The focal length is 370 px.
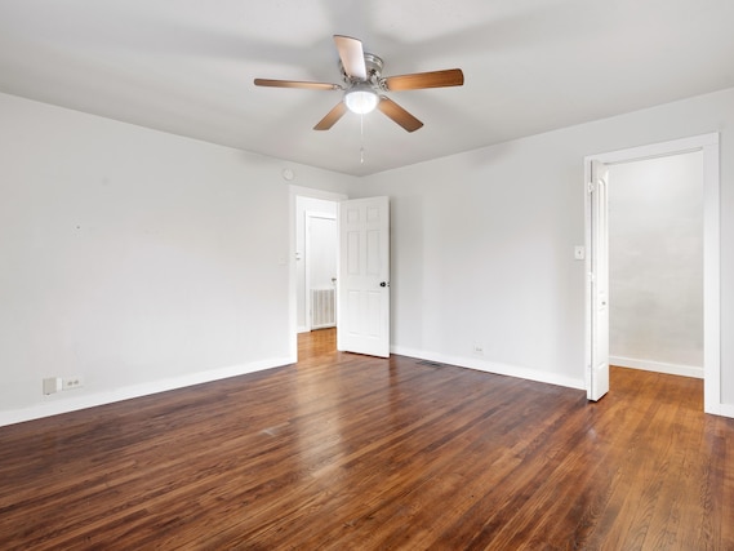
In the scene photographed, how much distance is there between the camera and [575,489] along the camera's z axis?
2010mm

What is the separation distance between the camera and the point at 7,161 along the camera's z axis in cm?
307

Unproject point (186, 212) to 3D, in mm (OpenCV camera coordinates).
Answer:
(-1892, -665, 3993)

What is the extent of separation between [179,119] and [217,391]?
8.63ft

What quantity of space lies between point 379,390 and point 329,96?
270 cm

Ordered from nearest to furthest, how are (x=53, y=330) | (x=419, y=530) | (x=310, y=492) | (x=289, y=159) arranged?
(x=419, y=530)
(x=310, y=492)
(x=53, y=330)
(x=289, y=159)

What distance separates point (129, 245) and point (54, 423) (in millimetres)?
1592

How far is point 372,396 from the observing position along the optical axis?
11.6 ft

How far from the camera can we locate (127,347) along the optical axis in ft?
11.9

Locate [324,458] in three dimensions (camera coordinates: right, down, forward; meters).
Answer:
(-0.27, 1.18, 2.41)

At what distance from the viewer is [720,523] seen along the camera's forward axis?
1.71 meters

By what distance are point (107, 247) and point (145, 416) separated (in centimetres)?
157

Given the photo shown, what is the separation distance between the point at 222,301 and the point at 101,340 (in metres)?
1.15

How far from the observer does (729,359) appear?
9.40ft

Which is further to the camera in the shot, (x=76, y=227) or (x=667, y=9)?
(x=76, y=227)

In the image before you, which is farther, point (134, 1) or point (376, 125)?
point (376, 125)

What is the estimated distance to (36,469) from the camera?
240 centimetres

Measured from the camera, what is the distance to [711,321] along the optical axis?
2.93m

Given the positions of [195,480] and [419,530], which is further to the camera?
[195,480]

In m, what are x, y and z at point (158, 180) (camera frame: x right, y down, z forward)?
(-2.09, -0.96, 3.81)

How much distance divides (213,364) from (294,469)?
227 cm

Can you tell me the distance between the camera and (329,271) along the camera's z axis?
7.62 meters

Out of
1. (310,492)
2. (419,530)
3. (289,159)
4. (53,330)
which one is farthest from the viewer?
(289,159)
